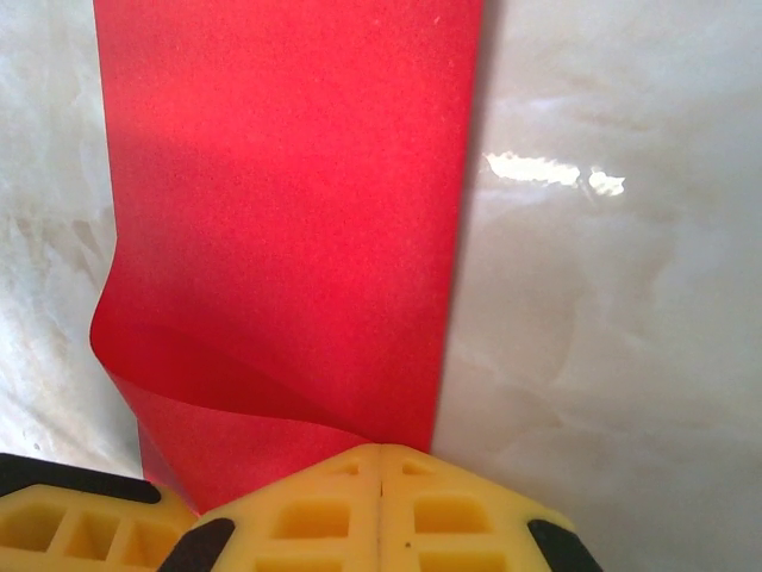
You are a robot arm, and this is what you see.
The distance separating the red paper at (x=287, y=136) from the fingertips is 6.6 centimetres.
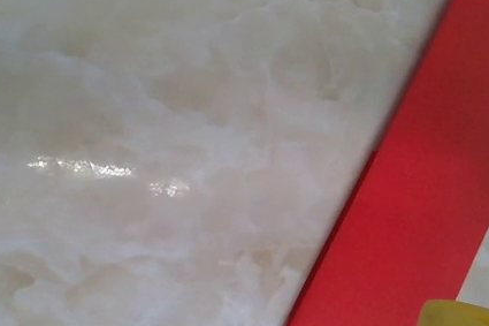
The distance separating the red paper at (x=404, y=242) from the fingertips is 16.3 centimetres.
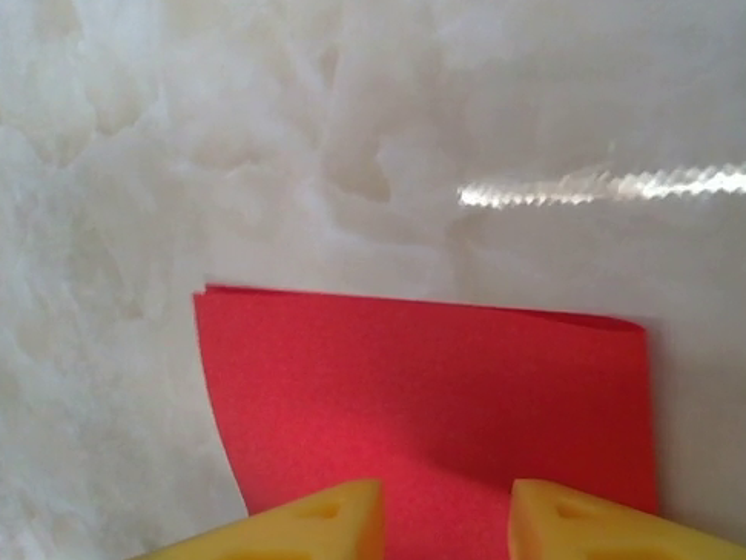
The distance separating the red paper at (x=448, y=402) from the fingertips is 1.6 centimetres.
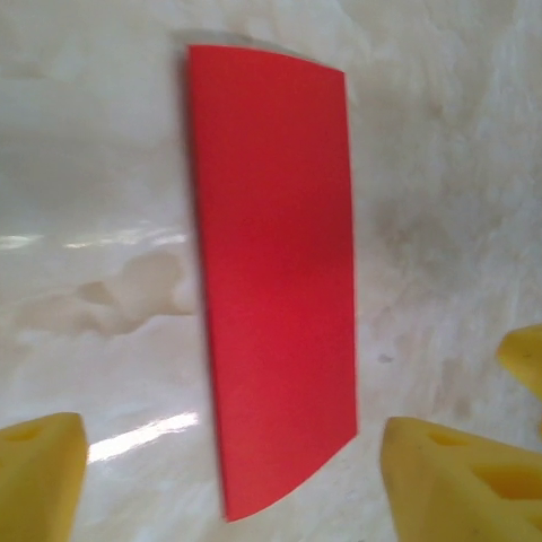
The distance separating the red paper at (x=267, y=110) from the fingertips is 13.7 centimetres.
